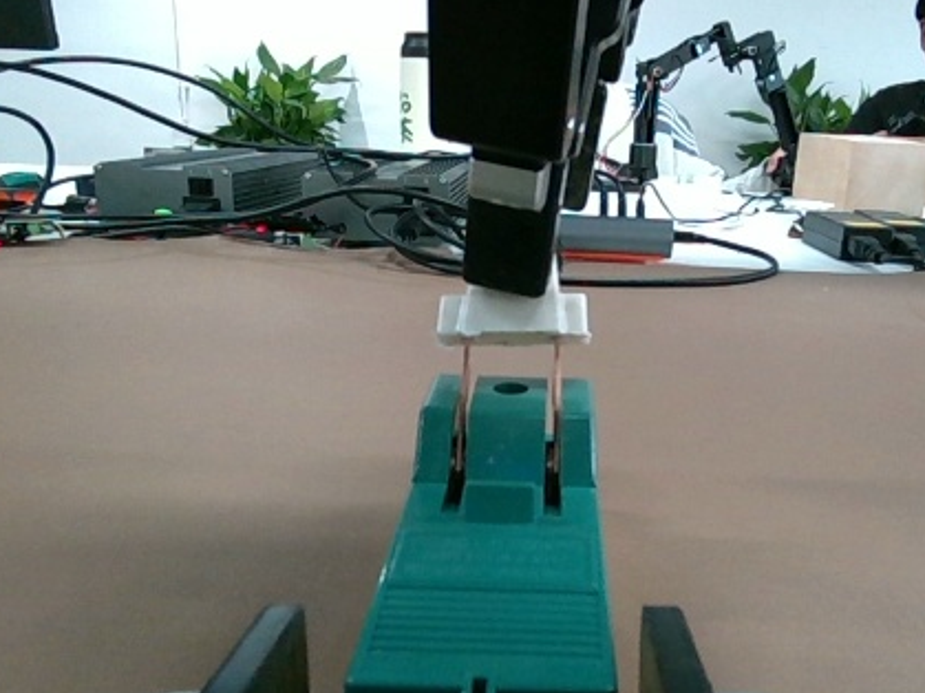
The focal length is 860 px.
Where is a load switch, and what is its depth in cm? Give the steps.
Location: (491, 590)
Edge pixels: (371, 605), (610, 605)
Apparent size = 610 - 371 = 239 px
Physical size ≈ 4.2 cm
Distance from the camera = focal length * physical size / apparent size = 860 * 4.2 / 239 = 15.1 cm
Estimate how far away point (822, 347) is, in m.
0.44
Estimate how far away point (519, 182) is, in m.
0.19
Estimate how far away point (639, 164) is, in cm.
125.2
